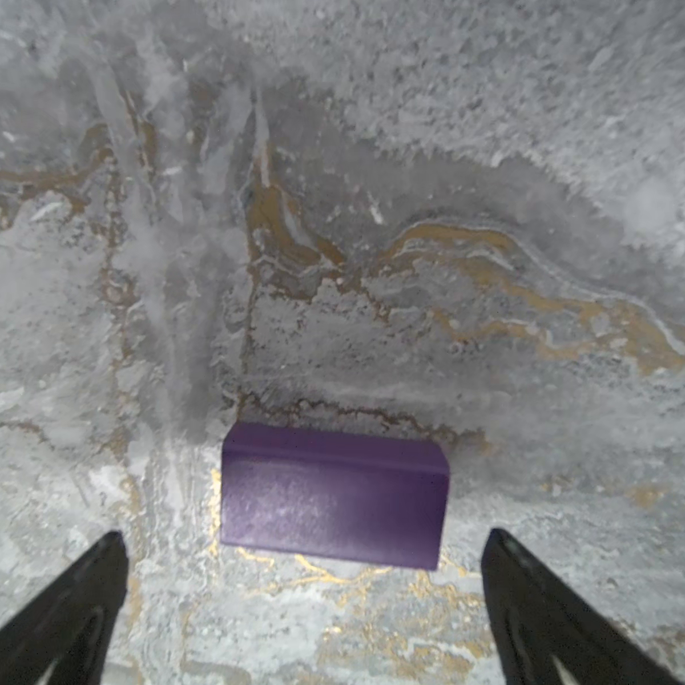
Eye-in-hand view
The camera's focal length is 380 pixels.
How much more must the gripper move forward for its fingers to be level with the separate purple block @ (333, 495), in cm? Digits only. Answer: 1.1
